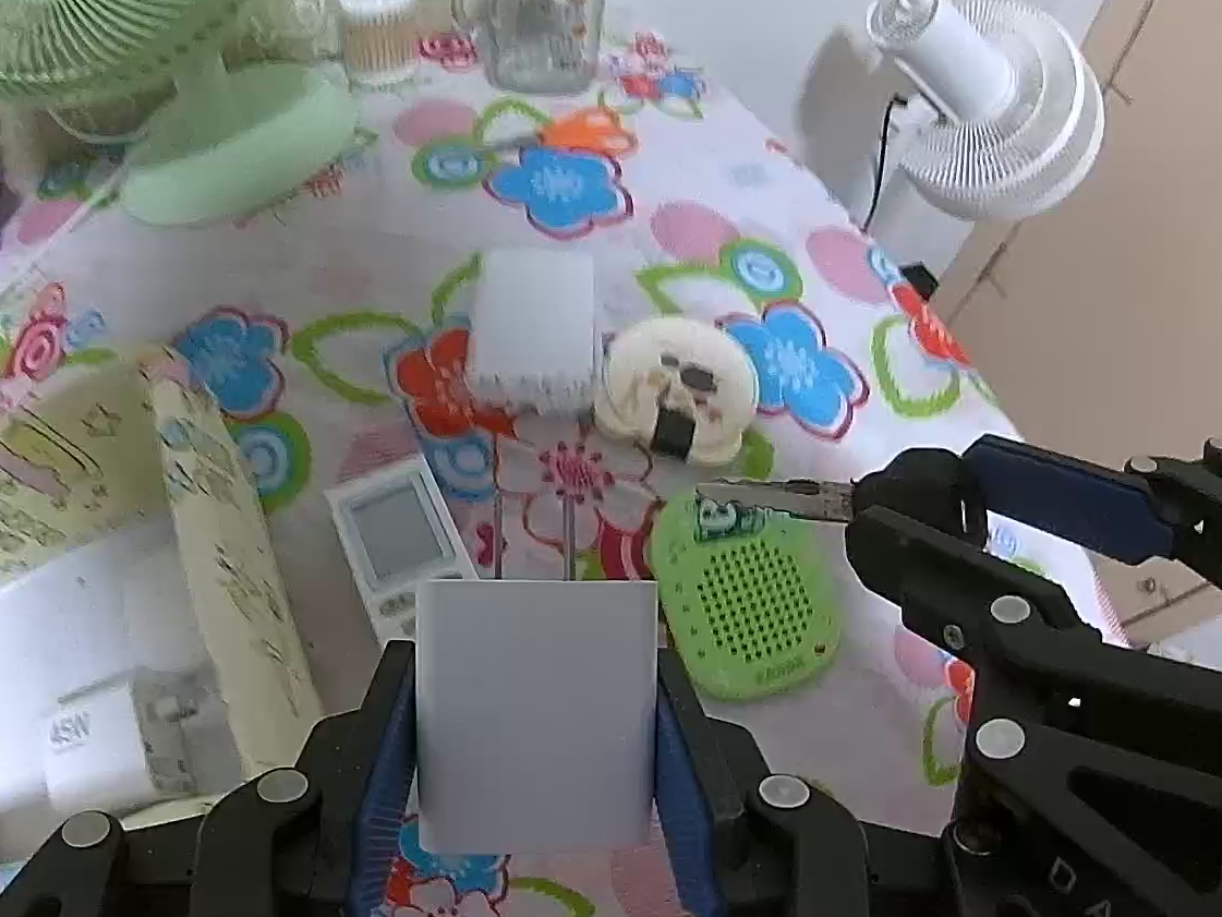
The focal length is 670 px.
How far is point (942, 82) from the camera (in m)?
0.484
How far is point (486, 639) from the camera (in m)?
0.102
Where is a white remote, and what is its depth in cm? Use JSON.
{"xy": [400, 541], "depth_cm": 25.4}
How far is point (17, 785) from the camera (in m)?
0.209
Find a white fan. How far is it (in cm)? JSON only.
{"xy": [1012, 117], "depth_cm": 47.5}
